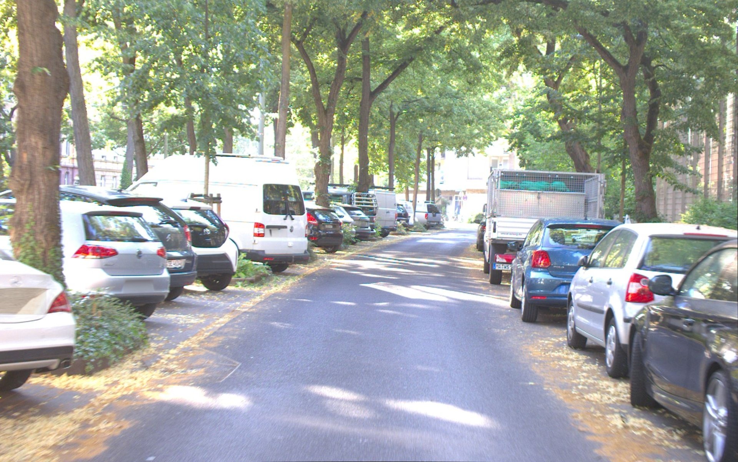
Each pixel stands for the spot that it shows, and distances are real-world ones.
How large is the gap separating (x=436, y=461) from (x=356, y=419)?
1.61 metres

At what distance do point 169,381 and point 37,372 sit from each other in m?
2.55

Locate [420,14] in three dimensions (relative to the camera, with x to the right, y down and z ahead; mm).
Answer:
(1977, -7745, 48611)

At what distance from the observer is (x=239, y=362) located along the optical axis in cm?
1331

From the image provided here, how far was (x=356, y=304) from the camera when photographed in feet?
67.2

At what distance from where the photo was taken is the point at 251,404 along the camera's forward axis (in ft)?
34.3

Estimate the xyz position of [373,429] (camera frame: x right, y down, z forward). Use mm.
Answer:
(49, 1422, 9298)

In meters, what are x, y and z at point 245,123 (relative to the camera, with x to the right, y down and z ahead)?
(-2.34, -1.96, 25.37)

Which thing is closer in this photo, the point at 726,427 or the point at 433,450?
the point at 726,427

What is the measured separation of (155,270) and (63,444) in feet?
24.4

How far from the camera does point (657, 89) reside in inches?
1463

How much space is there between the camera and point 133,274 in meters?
15.6

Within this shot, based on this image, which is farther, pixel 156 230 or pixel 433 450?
pixel 156 230

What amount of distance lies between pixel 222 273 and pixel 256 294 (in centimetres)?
103

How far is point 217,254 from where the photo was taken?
70.4 ft

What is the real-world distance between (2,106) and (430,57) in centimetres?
2937

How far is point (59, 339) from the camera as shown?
9.69 meters

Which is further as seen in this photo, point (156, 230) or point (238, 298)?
point (238, 298)

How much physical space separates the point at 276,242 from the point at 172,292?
1092cm

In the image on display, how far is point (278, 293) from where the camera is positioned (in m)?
22.8

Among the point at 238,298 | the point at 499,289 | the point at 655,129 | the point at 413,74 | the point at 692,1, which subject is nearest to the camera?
the point at 238,298

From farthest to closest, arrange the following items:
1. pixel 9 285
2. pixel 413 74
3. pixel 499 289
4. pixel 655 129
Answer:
1. pixel 413 74
2. pixel 655 129
3. pixel 499 289
4. pixel 9 285

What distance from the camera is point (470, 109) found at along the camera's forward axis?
6631 centimetres
